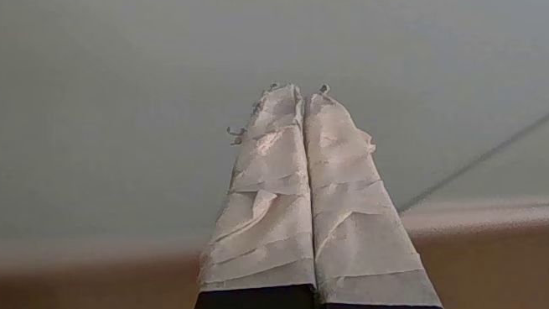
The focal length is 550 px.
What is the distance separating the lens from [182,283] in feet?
3.153

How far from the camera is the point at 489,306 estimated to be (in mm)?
1342

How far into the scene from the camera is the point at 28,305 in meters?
0.861

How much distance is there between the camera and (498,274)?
141.1 cm
